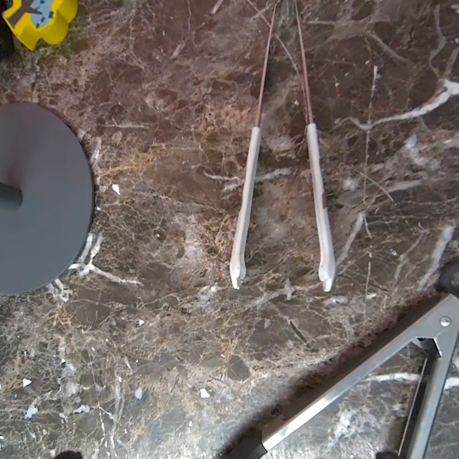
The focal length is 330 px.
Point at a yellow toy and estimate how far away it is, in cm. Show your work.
Position in the image: (38, 18)
Edges: (5, 11), (76, 11)
Apparent size = 76 - 5 = 71 px
True size ≈ 5.4 cm
Distance = focal length * true size / apparent size = 330 * 5.4 / 71 = 25.1 cm
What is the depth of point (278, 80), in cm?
23.0
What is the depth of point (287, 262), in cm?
23.1
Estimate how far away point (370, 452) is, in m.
0.22
